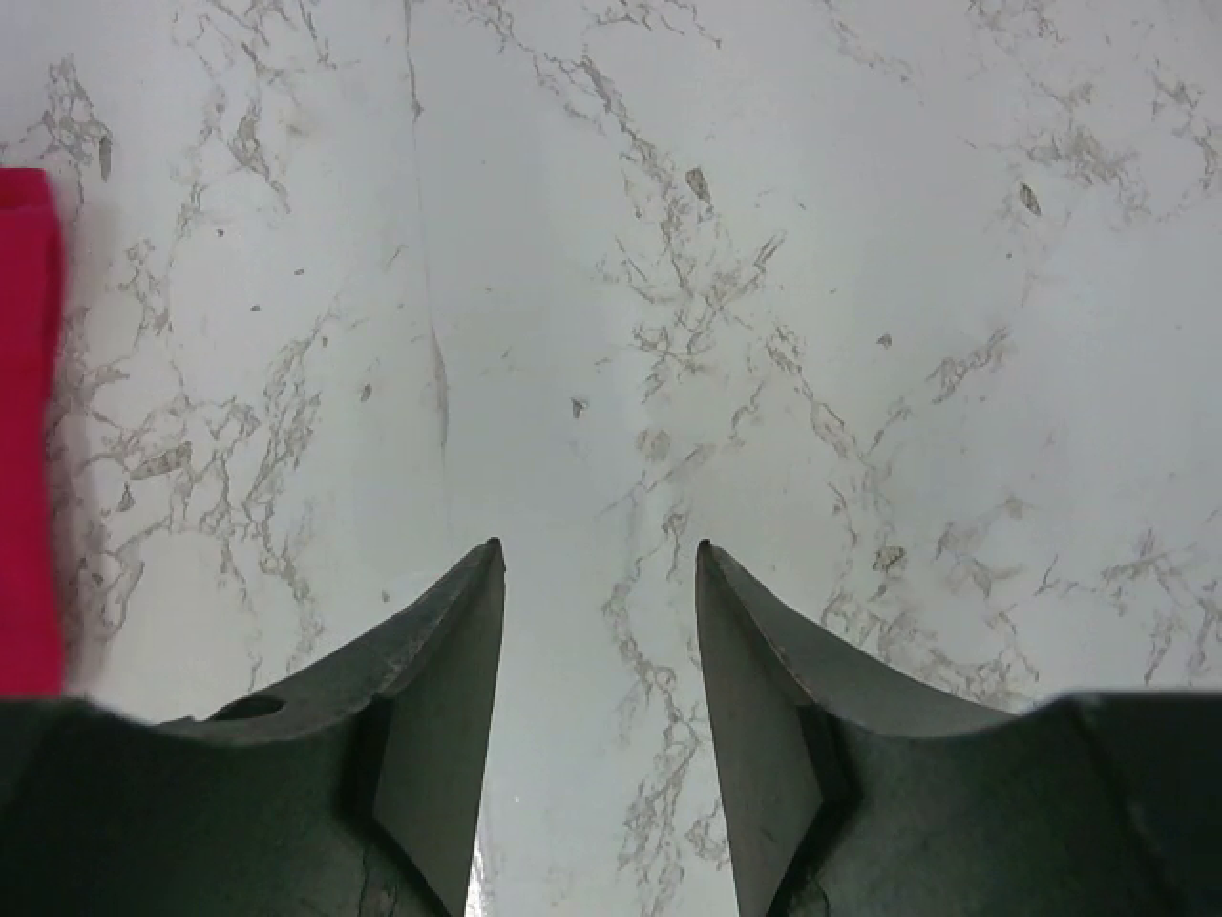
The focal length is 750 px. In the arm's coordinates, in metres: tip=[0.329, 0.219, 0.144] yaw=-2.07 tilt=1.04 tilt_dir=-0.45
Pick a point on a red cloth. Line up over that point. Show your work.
Red cloth: pixel (31, 253)
Spot straight below the gripper: (632, 575)
Offset right in the image ≈ -0.241 m
Offset up in the image ≈ 0.129 m
Image right, in the arm's axes = (cos(yaw), sin(yaw)) = (cos(-2.07), sin(-2.07)) = (-0.479, -0.878)
Image up, in the arm's axes = (-sin(yaw), cos(yaw)) = (0.878, -0.479)
Move = offset right × image right + offset up × image up = -0.241 × (-0.479, -0.878) + 0.129 × (0.878, -0.479) = (0.229, 0.150) m
Goal = tip + move = (0.329, 0.219) + (0.229, 0.150) = (0.558, 0.369) m
Length of the move = √(0.229² + 0.150²) = 0.274 m
Lined up to begin with (within 0.02 m)? 0.274 ≥ 0.02, so no
